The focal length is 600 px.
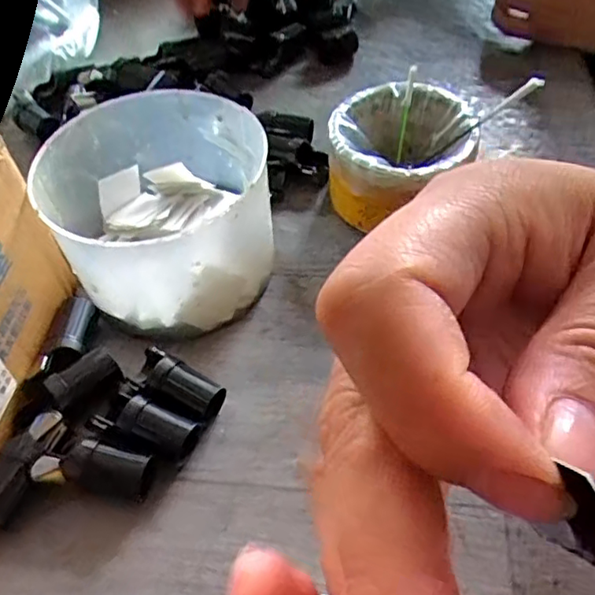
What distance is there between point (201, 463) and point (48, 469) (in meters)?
0.07

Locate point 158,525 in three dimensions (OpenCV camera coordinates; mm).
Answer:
(-61, 101, 264)

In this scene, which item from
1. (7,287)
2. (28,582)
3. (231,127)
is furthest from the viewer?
(231,127)

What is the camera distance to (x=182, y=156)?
0.36 m

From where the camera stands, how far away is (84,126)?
12.63 inches

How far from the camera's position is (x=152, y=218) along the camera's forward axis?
0.34 meters

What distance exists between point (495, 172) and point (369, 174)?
0.704ft

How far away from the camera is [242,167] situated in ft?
1.13

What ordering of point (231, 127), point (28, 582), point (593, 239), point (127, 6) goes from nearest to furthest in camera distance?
point (593, 239) → point (28, 582) → point (231, 127) → point (127, 6)

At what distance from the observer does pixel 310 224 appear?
14.50 inches

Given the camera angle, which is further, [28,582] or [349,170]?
[349,170]

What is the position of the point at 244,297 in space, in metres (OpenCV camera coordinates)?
(-0.029, 0.000, 0.325)

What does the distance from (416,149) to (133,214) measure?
0.18 m

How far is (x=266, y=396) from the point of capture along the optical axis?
30.2 centimetres

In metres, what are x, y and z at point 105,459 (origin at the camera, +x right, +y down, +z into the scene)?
(-0.086, 0.072, 0.267)

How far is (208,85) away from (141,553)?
1.075 feet

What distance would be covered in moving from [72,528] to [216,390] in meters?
0.09

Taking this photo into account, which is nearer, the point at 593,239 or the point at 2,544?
the point at 593,239

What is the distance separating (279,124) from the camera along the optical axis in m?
0.41

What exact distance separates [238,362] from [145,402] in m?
0.06

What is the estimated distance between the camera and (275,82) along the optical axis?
463mm

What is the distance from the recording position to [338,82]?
0.47 meters

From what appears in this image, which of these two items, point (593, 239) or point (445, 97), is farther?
point (445, 97)
